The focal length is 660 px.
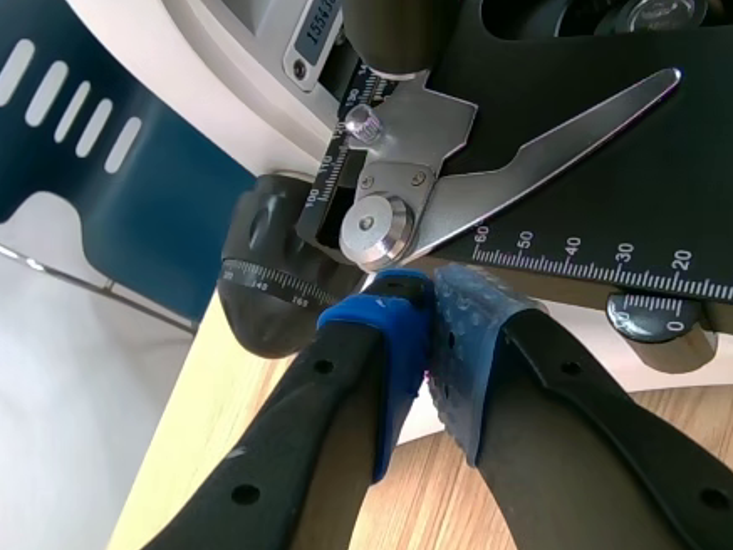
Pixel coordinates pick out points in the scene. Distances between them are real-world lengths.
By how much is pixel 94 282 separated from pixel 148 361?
186mm

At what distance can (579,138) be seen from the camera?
131mm

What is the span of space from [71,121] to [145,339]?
0.400 meters

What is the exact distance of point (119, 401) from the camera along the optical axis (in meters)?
1.138

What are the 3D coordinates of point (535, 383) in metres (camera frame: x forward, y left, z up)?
(0.091, -0.023, -0.015)

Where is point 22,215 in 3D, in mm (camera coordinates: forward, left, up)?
(1051, 546, 95)

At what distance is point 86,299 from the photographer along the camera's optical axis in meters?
1.126

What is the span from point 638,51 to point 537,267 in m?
0.049

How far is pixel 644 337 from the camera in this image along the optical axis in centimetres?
11.3

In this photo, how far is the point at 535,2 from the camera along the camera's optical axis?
169mm

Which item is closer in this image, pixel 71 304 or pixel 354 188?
pixel 354 188

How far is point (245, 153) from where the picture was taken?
0.231 m

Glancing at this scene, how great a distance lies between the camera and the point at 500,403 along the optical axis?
10.3 cm

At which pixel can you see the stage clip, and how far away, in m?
(542,160), 0.135 m

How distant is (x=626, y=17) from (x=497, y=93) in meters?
0.034

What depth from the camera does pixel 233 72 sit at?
18.2 cm

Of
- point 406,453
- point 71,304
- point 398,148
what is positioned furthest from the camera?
point 71,304

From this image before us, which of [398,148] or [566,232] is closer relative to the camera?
[566,232]
